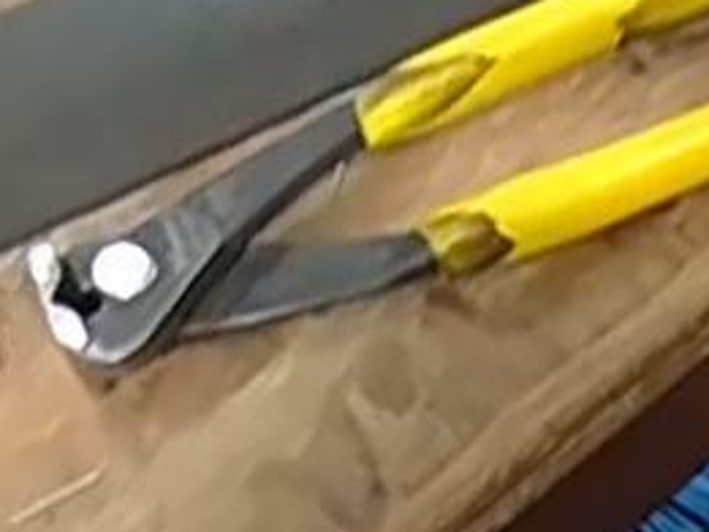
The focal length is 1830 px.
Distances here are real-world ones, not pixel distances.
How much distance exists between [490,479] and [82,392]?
71 mm

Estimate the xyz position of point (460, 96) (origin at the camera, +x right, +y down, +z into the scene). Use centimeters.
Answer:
(1.9, -3.0, 32.2)

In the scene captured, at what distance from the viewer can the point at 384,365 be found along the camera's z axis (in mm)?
299

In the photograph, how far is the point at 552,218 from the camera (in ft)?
1.000

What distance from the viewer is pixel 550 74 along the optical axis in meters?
0.328

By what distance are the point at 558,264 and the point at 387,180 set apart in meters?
0.038

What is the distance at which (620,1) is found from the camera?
32.6 cm

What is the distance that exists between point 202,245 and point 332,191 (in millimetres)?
30

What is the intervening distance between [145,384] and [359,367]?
3.7cm

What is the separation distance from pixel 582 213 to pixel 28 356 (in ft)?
0.317

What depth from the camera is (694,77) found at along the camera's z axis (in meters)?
0.325

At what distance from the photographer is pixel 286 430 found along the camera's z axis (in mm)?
294

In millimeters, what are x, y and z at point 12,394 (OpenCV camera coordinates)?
(-57, 22, 311)

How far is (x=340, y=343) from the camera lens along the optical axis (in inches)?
11.97

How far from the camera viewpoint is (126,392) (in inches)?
12.17

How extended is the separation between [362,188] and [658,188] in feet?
0.174

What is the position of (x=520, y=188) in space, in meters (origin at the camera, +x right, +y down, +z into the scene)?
(0.027, -0.013, 0.302)

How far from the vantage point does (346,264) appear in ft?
1.011
